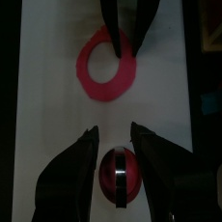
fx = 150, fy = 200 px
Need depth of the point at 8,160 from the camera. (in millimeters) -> Somewhere near 212 millimeters.
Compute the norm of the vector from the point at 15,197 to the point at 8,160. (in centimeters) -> That's roughly 4.0 centimeters.
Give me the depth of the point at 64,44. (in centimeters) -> The point at 64,44 sits about 23.4 centimeters away.
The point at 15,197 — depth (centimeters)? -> Roughly 20.5 centimeters from the viewpoint.
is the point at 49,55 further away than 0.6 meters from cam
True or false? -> false
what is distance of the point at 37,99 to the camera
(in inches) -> Its depth is about 8.8 inches.
